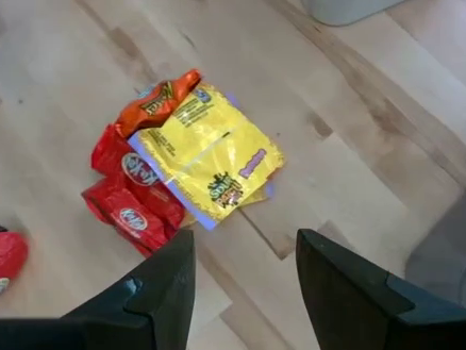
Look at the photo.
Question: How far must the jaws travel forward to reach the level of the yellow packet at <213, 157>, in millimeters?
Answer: ~126 millimeters

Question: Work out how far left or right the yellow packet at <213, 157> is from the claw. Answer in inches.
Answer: Left 0.6 inches

